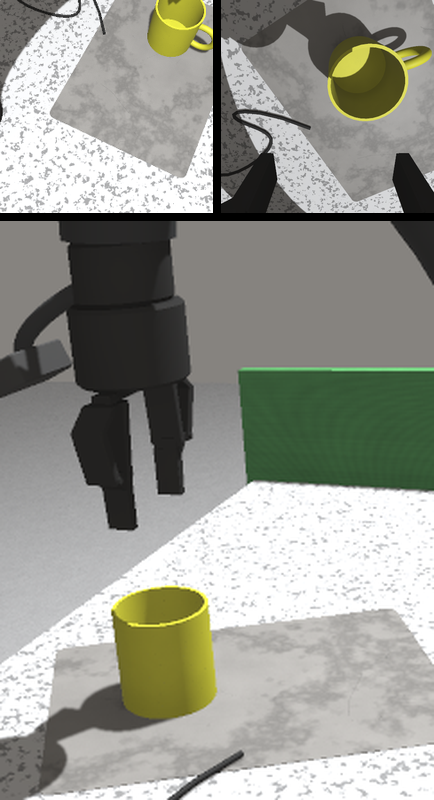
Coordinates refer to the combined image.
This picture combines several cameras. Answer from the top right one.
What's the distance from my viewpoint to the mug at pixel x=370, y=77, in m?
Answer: Looks like 0.270 meters.
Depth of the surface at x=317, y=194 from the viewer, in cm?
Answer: 36.4 centimeters.
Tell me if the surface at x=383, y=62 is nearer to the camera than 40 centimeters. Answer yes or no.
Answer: Yes
